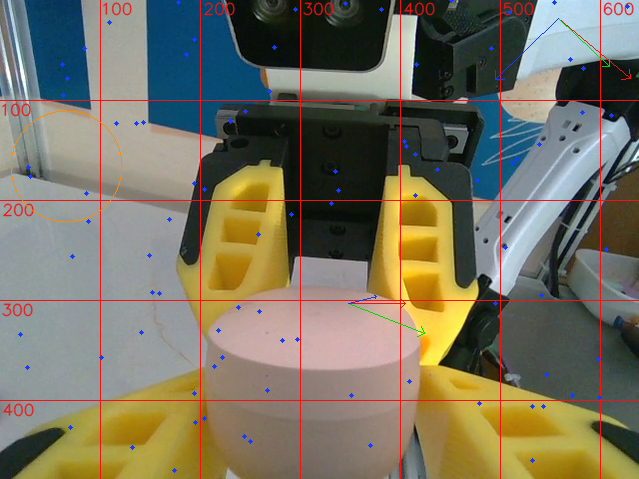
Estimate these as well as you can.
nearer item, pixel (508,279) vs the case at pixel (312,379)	the case at pixel (312,379)
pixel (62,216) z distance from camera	64 cm
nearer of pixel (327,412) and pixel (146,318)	pixel (327,412)
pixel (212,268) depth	10 cm
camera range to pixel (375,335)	7 cm
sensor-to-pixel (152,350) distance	43 cm
